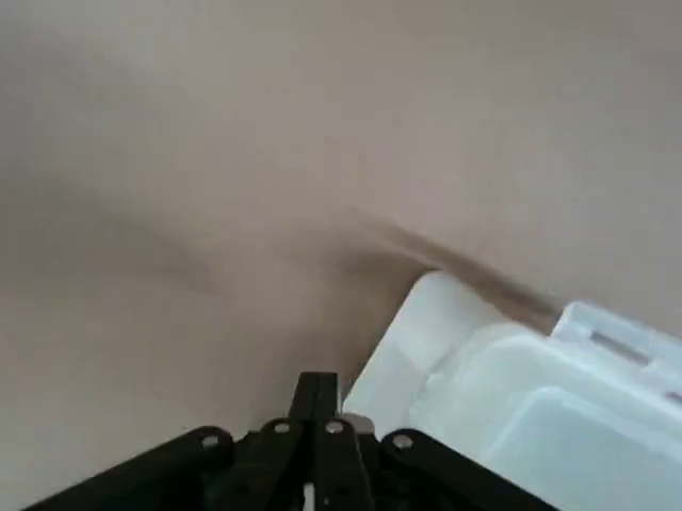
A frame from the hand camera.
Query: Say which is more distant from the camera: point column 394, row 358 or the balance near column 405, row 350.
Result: No balance in view, so I can't say.
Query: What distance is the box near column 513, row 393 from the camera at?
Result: Roughly 162mm.
